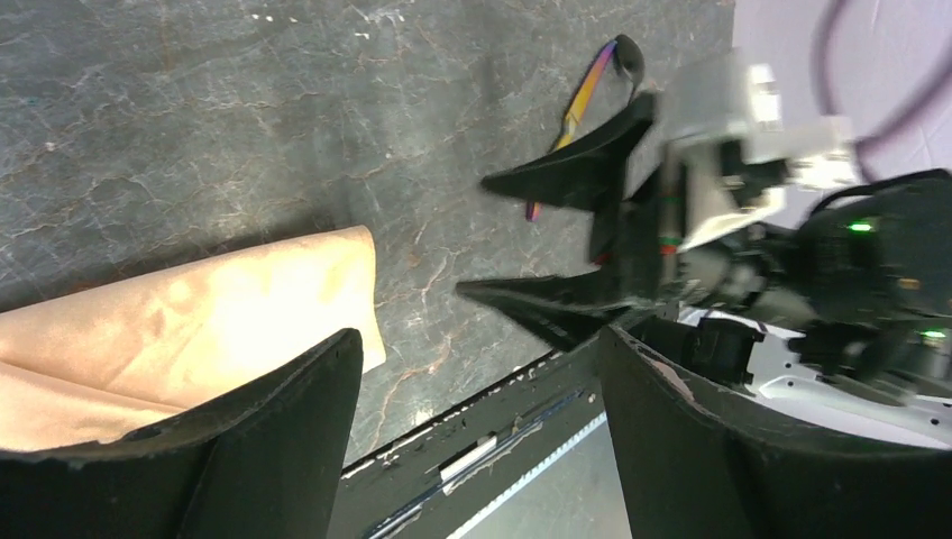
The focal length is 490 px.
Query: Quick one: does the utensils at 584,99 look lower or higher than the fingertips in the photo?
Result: higher
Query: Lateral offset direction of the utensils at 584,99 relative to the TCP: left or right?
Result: right
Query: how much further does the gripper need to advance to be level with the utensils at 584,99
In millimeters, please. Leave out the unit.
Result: 347
